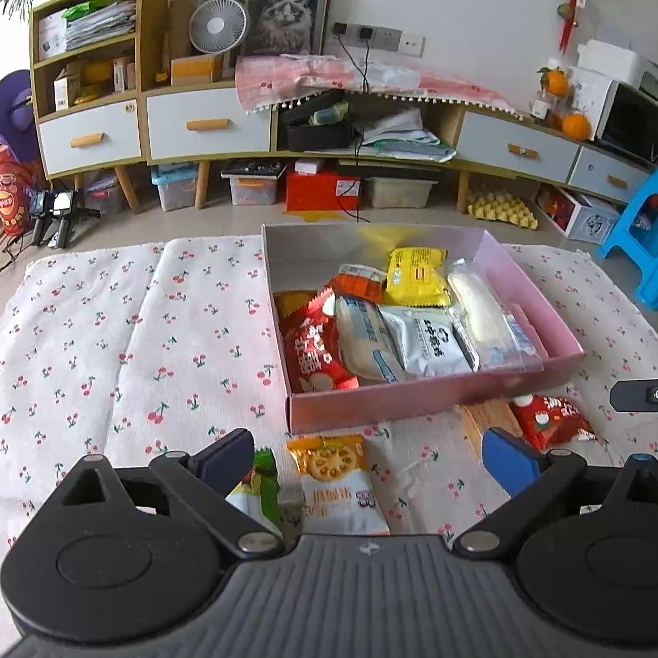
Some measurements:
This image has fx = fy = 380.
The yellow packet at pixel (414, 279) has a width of 5.3 centimetres.
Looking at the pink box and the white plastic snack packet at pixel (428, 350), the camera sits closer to the white plastic snack packet.
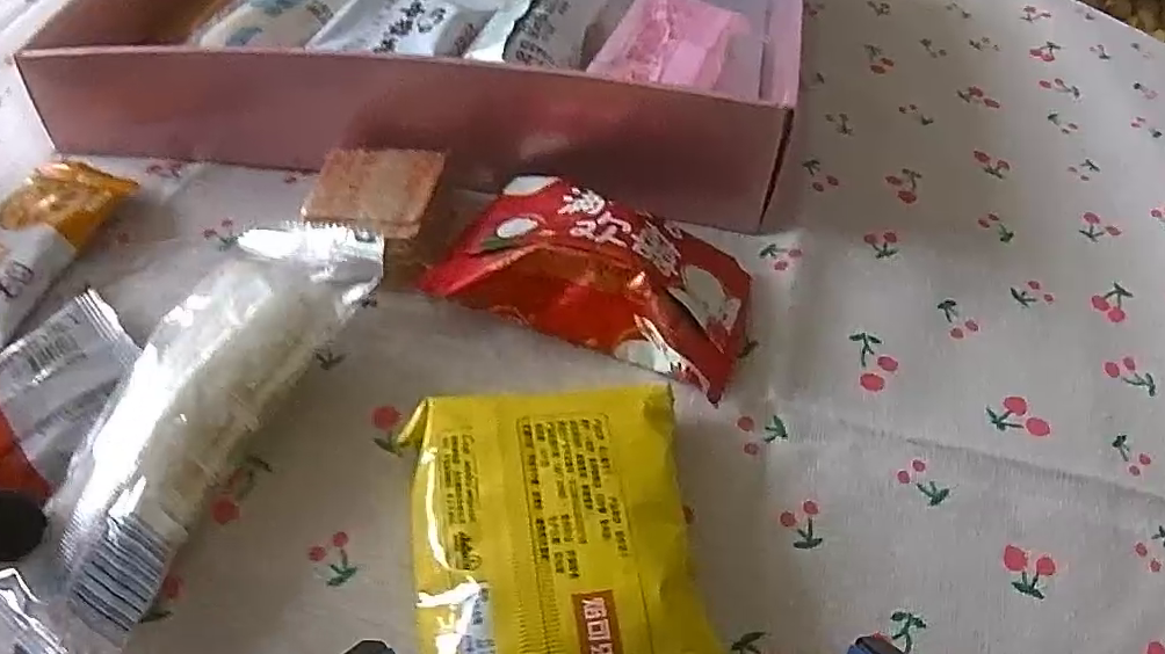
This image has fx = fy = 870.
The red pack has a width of 3.5 centimetres.
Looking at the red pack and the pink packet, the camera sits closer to the red pack.
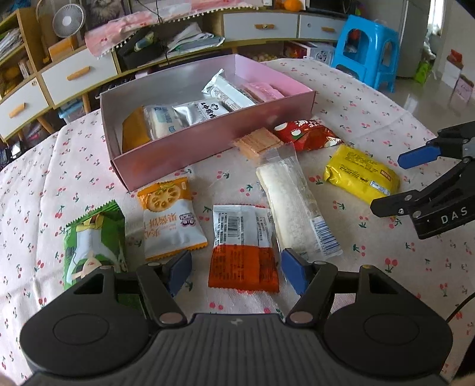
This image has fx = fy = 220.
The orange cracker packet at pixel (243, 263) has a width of 4.3 centimetres.
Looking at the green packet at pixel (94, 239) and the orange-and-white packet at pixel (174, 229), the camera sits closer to the green packet.
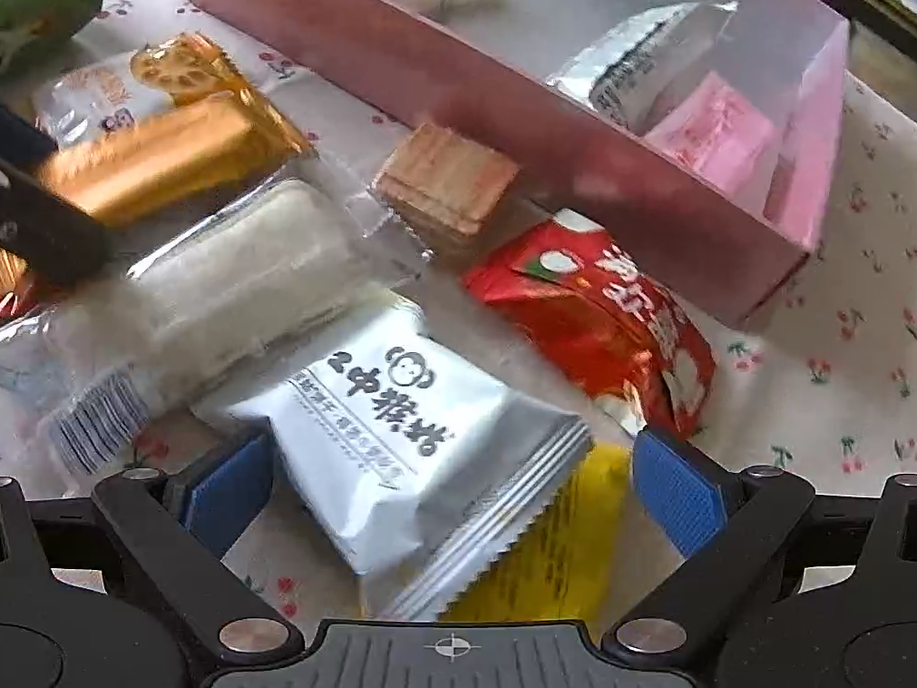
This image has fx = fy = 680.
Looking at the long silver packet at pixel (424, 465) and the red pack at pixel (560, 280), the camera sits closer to the long silver packet.
